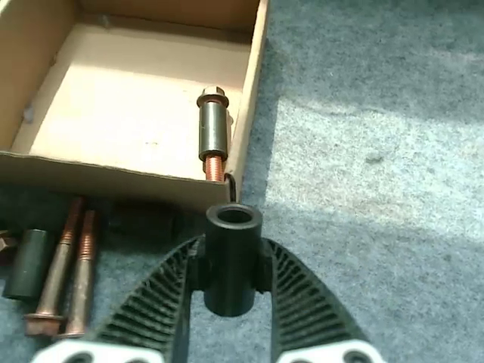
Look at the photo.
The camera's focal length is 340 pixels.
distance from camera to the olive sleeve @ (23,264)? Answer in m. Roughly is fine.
0.17 metres
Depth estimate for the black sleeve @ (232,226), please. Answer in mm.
100 millimetres
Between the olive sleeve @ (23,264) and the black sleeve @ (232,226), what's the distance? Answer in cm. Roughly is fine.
13 centimetres
